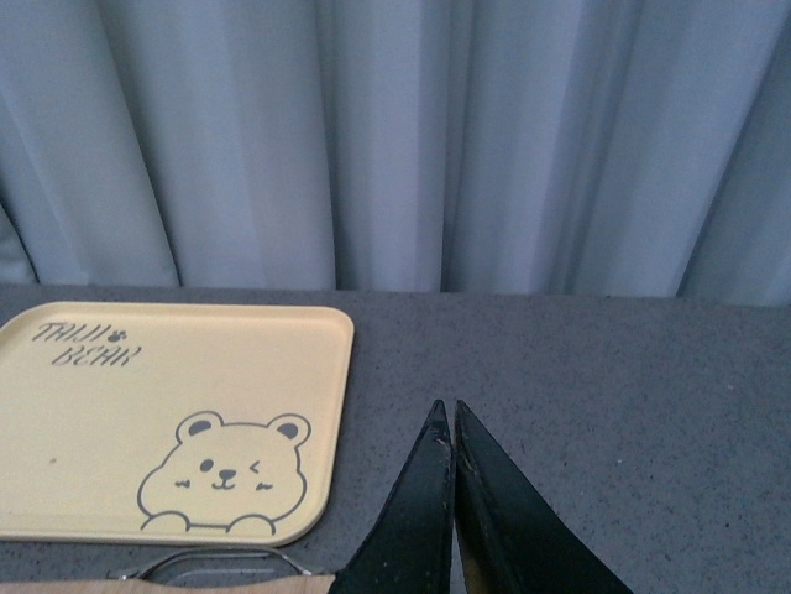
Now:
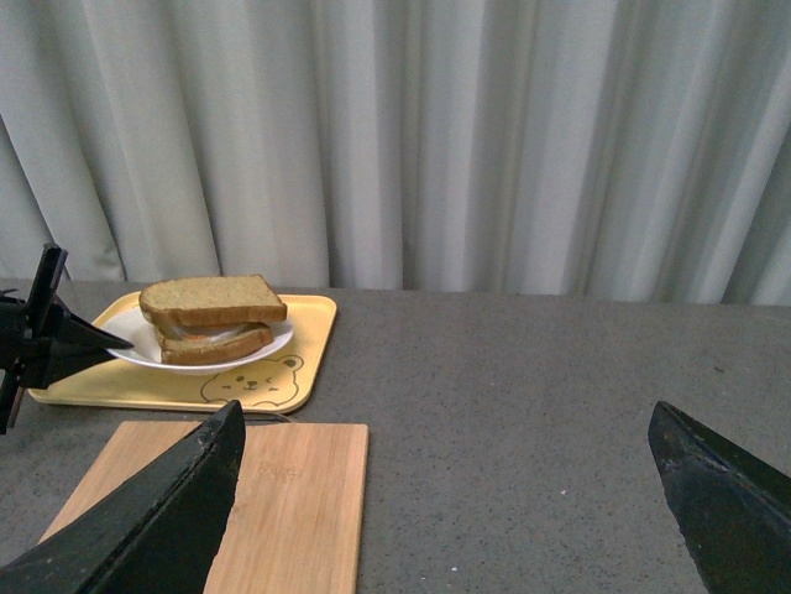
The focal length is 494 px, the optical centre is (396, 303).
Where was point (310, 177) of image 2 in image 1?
[309, 126]
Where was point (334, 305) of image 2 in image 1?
[349, 322]
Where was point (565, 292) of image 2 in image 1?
[674, 293]
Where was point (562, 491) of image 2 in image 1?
out of view
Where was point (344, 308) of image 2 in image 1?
[363, 325]
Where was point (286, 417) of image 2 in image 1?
[288, 555]
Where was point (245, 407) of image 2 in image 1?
[215, 530]
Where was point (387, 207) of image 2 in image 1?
[426, 172]
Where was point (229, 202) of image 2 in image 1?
[184, 166]
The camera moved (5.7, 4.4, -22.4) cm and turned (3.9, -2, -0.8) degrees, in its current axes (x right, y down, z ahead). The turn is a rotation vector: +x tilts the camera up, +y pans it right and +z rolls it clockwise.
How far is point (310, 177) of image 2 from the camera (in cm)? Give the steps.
In image 1: (309, 126)
Lens distortion: small
Without the rotation = (309, 126) rotated by (-3.9, 2, 0.8) degrees = (331, 163)
Disparity in x = 331 - 310 = 21 px
Pixels from centre = 331 - 396 = -65 px
Depth = (focal length * move right - pixels from centre * move ahead) / disparity = (494 * 5.7 - (-65) * (-22.4)) / 21 = (2815.8 - 1456) / 21 = 1359.8 / 21 = 64.8 cm
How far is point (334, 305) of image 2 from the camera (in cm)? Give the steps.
In image 1: (349, 322)
Lens distortion: small
Without the rotation = (349, 322) rotated by (-3.9, 2, 0.8) degrees = (366, 355)
Disparity in y = 355 - 305 = 50 px
Pixels from centre = 355 - 303 = 52 px
Depth = (focal length * move down - pixels from centre * move ahead) / disparity = (494 * 4.4 - 52 * (-22.4)) / 50 = (2173.6 - (-1164.8)) / 50 = 3338.4 / 50 = 66.8 cm
